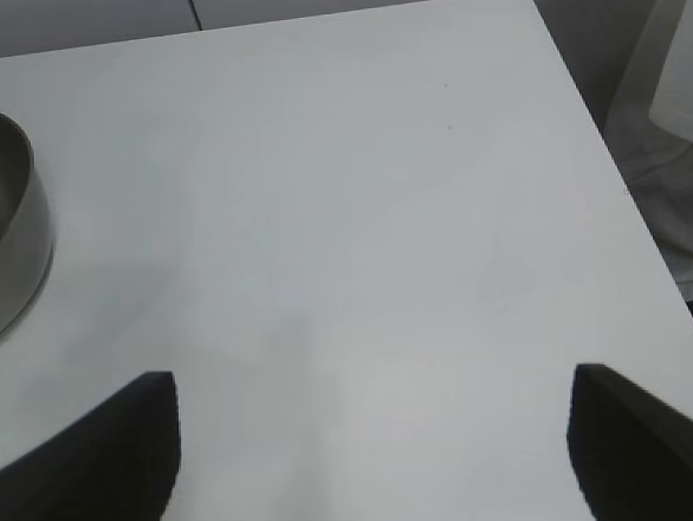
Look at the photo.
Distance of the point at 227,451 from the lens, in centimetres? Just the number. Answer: 34.8
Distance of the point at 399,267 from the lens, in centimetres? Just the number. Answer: 42.9
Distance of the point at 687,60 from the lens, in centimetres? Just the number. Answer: 52.1
